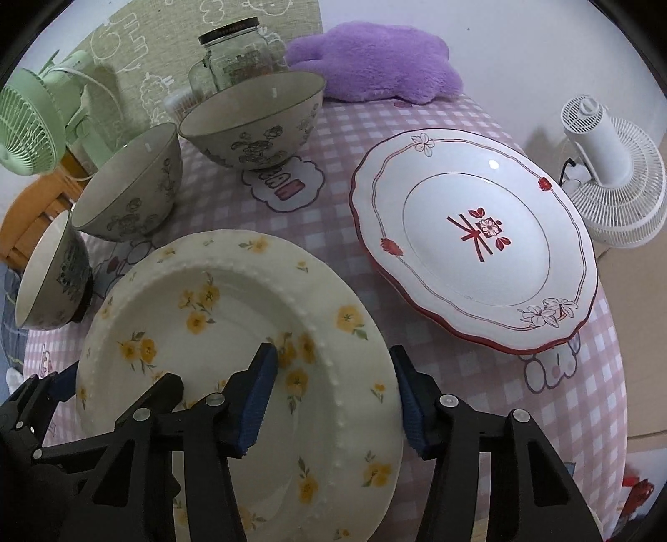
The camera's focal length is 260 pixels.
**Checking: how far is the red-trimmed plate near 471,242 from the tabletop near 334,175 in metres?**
about 0.118 m

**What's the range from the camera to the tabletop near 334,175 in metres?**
about 0.196 m

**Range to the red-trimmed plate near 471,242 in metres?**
about 0.149 m

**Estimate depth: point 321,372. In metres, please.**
about 0.101 m

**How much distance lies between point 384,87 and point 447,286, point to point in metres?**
about 0.262 m

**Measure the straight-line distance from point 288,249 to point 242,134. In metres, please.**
about 0.088 m

